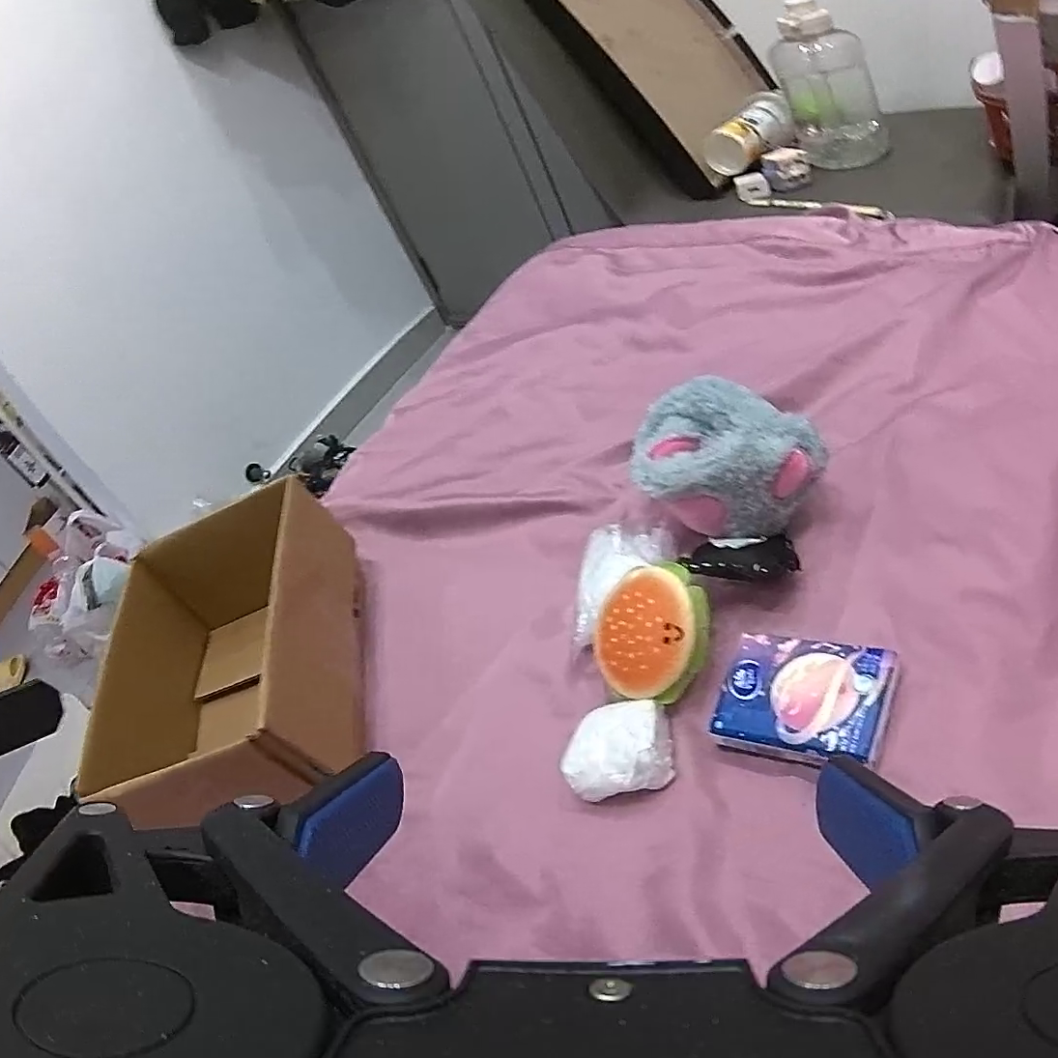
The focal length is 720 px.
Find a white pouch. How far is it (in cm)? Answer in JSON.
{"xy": [616, 750], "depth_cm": 30.7}
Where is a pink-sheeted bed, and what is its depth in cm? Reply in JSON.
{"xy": [1025, 416], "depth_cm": 36.3}
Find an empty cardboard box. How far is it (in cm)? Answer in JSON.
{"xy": [300, 619], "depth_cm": 37.8}
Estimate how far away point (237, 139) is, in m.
1.156
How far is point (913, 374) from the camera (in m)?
0.417
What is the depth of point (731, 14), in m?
0.842
